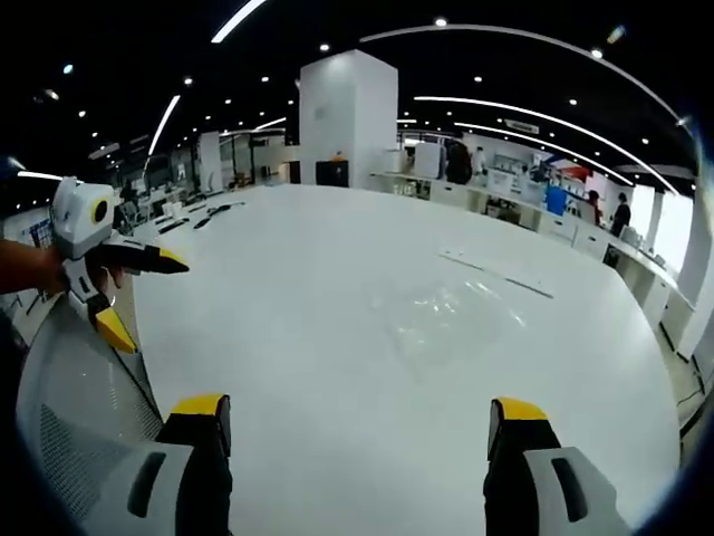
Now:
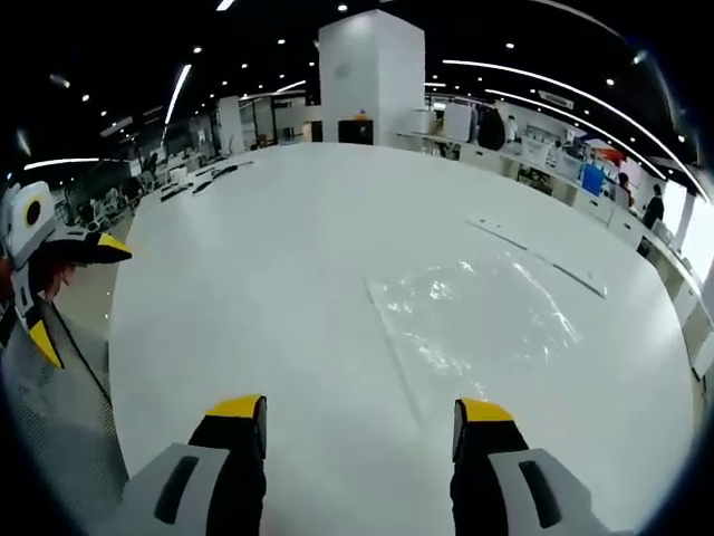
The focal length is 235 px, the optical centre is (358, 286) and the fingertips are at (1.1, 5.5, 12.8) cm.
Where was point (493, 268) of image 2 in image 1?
[464, 288]
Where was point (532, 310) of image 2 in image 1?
[502, 322]
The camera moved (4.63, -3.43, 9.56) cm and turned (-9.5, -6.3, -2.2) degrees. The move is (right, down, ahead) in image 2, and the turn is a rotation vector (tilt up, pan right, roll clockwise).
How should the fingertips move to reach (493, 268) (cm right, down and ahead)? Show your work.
In image 1: (464, 288)
Lens distortion: too large to triangulate
Depth by eye ≈ 28.5 cm
Right of the camera ≈ 18.6 cm
Down from the camera ≈ -2.4 cm
Offset = (right, down, depth) - fingertips = (18.6, -2.4, 28.5) - (1.1, 5.5, 12.8) = (17.5, -7.9, 15.7) cm
Would closing now pinch that exact spot? no
